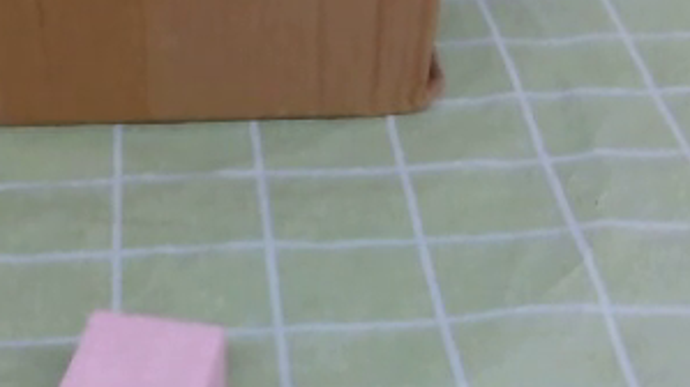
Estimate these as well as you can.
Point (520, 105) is 0 inches above the table.
